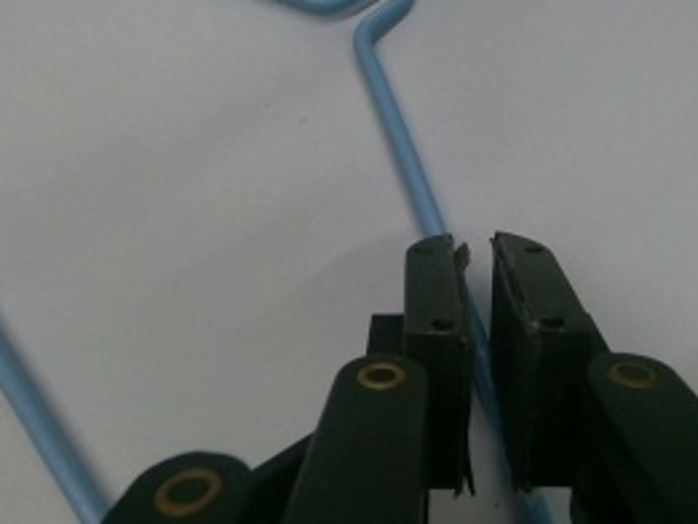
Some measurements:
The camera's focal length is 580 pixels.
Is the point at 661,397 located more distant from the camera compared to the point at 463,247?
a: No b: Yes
a
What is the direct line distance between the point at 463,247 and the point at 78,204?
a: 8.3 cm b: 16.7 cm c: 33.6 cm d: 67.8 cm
a
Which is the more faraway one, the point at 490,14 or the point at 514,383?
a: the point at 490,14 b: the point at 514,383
a
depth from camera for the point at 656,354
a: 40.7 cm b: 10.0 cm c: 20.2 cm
b
